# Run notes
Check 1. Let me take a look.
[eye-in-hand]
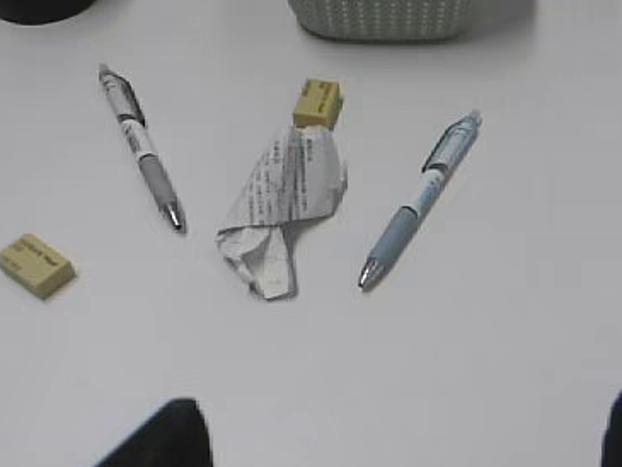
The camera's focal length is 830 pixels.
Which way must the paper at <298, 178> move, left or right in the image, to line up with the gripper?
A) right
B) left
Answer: A)
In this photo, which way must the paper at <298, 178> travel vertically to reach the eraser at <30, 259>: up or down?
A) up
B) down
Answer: B)
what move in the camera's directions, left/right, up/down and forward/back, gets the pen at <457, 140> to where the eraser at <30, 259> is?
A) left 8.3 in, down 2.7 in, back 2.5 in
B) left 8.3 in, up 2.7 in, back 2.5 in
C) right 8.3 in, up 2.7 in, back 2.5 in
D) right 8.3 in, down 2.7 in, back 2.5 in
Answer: A)
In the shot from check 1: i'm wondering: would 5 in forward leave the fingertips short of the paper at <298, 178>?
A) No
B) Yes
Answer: B)
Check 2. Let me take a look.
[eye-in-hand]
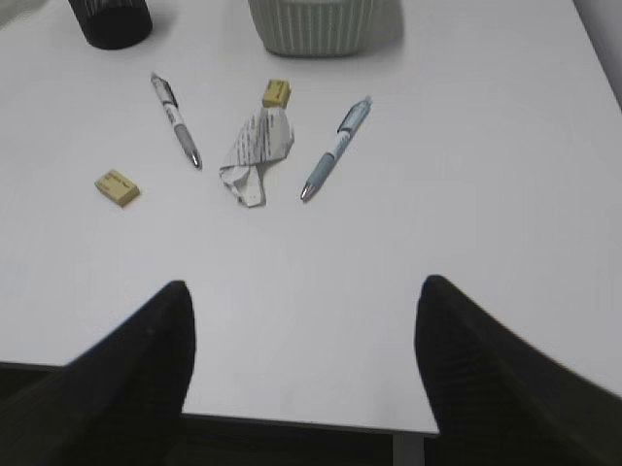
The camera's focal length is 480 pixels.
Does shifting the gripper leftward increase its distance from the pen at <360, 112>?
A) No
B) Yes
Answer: B)
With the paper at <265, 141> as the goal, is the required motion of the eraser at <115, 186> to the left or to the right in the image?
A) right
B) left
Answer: A)
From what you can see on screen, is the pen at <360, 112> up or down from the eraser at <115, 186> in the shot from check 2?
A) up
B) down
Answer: A)
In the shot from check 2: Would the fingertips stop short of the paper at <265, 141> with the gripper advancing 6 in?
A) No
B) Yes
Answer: B)
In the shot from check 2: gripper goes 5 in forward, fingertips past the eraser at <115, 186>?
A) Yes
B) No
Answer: B)
